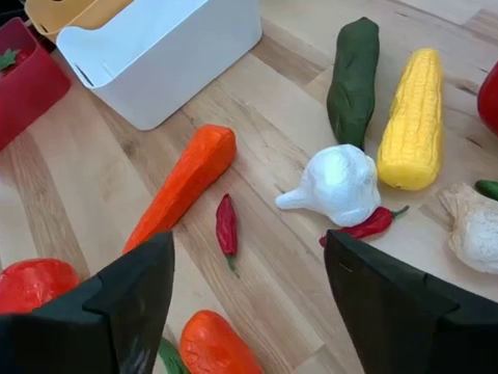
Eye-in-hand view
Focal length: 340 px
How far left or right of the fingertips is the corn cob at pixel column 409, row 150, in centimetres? right 11.6 centimetres
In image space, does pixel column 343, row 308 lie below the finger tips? yep
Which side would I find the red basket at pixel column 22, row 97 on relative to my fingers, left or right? left
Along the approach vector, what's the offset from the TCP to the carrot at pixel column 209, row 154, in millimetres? 184 millimetres
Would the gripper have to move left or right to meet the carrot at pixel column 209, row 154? left
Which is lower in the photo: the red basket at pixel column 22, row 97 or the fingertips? the fingertips
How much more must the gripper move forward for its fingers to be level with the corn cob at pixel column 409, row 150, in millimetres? 122 millimetres
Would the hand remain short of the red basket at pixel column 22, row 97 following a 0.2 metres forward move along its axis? yep
